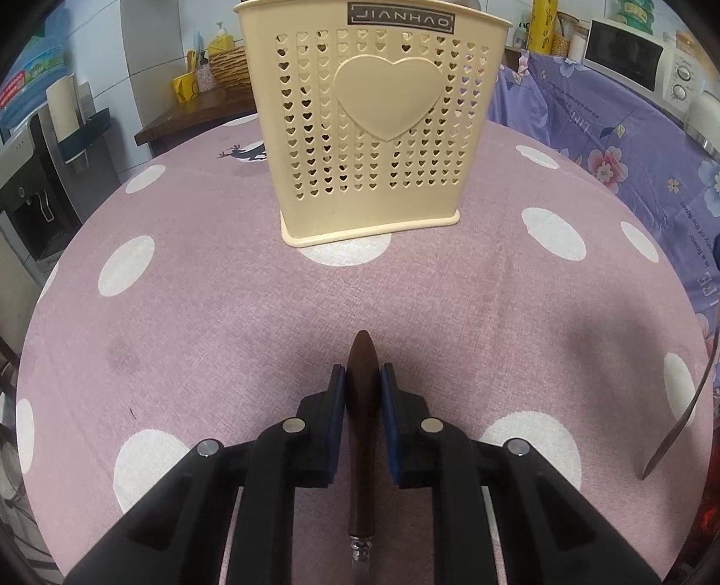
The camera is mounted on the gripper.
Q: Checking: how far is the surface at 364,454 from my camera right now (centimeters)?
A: 10.2cm
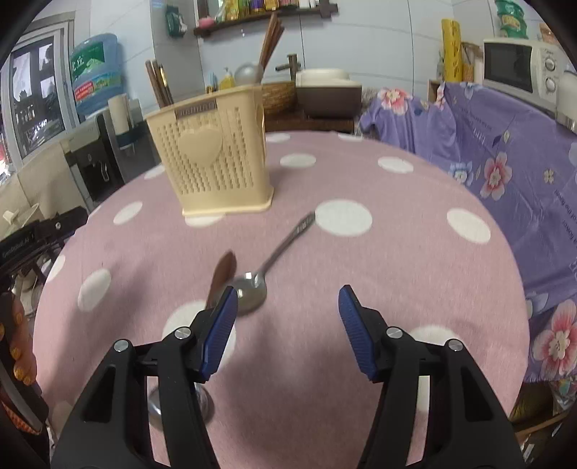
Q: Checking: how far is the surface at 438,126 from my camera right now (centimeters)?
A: 60.7cm
